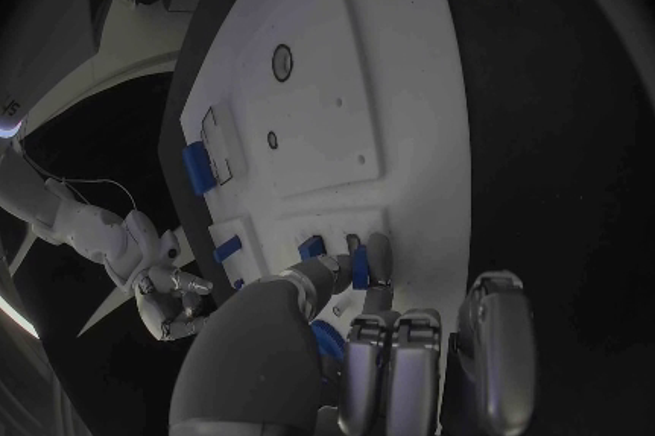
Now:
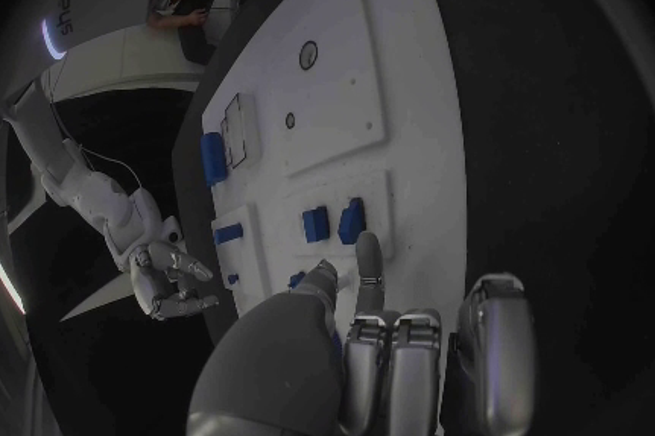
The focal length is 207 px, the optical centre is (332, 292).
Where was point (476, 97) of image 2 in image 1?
[491, 127]
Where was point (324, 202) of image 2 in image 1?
[319, 232]
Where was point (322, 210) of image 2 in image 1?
[318, 240]
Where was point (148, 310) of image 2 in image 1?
[158, 335]
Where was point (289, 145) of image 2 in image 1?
[275, 166]
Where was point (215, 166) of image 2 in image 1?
[202, 178]
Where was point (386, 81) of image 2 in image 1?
[379, 98]
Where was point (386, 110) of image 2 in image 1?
[381, 135]
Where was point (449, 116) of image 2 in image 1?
[456, 151]
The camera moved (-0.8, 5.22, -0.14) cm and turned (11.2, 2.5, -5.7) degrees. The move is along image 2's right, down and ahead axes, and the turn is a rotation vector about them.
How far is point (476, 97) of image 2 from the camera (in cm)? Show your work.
Match in image 1: (491, 127)
Lens distortion: too large to triangulate
Estimated depth ≈ 8.4 cm
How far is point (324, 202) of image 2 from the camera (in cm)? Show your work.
Match in image 1: (319, 232)
Lens distortion: too large to triangulate
Estimated depth ≈ 16.5 cm
